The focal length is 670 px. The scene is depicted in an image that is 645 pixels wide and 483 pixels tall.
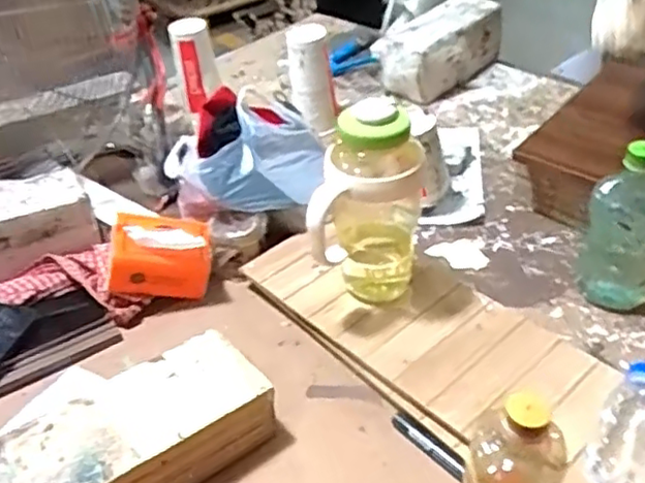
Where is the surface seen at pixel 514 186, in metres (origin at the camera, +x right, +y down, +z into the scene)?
(0.289, -0.083, 1.020)

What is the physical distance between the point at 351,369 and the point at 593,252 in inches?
12.47

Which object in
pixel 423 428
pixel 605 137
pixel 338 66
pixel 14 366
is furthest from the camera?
pixel 338 66

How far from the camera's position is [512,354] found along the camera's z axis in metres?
0.733

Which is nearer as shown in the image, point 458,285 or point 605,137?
point 458,285

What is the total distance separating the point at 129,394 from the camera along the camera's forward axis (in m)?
0.644

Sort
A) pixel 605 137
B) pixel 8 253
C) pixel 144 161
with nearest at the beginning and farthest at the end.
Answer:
pixel 8 253 → pixel 605 137 → pixel 144 161

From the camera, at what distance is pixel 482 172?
106.2 cm

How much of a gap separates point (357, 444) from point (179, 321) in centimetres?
29.4

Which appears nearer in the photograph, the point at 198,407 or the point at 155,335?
the point at 198,407

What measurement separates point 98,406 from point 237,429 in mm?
133

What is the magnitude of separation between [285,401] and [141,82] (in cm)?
66.3

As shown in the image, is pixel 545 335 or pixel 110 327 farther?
pixel 110 327

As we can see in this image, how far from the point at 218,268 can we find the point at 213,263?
0.011m

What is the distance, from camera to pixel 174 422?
2.011ft

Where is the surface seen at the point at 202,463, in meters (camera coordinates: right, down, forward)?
(-0.115, 0.212, 0.639)

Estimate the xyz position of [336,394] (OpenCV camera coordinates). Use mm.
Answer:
(16, 171, 752)

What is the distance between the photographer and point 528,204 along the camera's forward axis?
0.995 metres

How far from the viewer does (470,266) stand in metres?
0.899

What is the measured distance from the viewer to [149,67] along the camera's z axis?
1.089 meters

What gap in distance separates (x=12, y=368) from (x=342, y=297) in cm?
38.9

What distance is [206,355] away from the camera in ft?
2.255

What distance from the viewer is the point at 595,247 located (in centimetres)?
78.5
